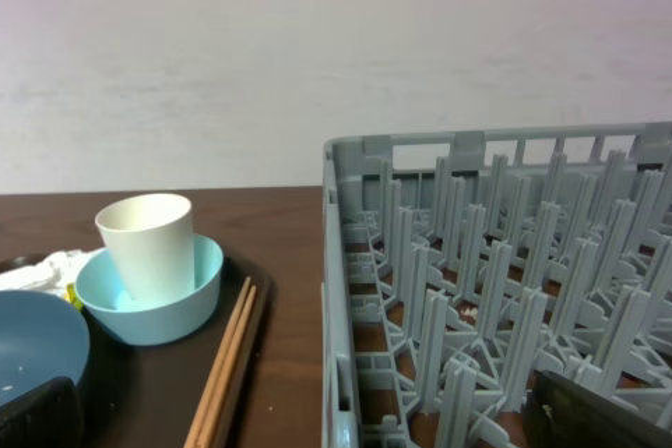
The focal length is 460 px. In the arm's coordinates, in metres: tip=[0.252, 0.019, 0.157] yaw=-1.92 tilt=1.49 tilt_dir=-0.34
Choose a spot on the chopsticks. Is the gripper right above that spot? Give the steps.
Chopsticks: pixel (218, 391)
Where the gripper would land: below the image
Error right in the image ≈ -0.068 m
Error up in the image ≈ 0.157 m
Image right, in the arm's axes = (cos(yaw), sin(yaw)) = (cos(-1.92), sin(-1.92)) = (-0.342, -0.940)
Image up, in the arm's axes = (-sin(yaw), cos(yaw)) = (0.940, -0.342)
Move = error right × image right + error up × image up = -0.068 × (-0.342, -0.940) + 0.157 × (0.940, -0.342) = (0.171, 0.010) m
New position = tip + move = (0.252, 0.019) + (0.171, 0.010) = (0.423, 0.029) m
Distance to move = √(0.171² + 0.010²) = 0.171 m
Lined up (within 0.02 m)? 0.171 ≥ 0.02, so no
